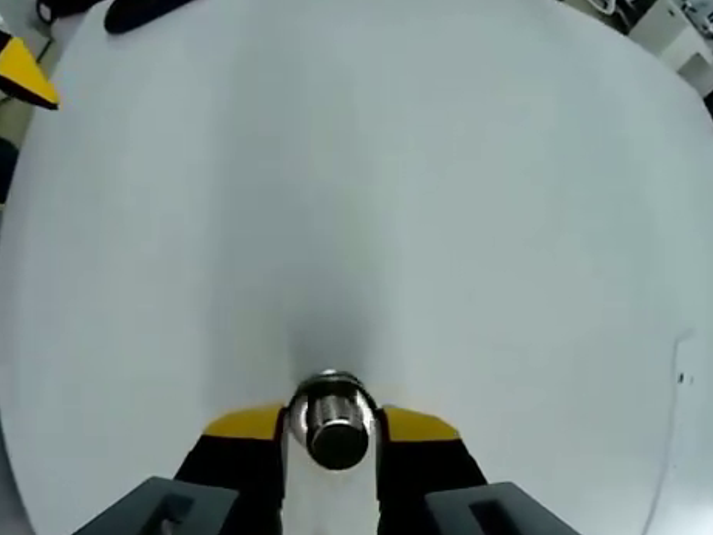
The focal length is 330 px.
the large bolt at (337, 430) distance from viewpoint (centimeters):
9
the surface at (303, 461) distance to camera (centimeters):
14
range the surface at (303, 461) to the large bolt at (337, 430) (centimeters):
7
the surface at (113, 279) depth estimate (centimeters):
15
the surface at (139, 442) or the surface at (566, 268) nearer camera:
surface at (139, 442)
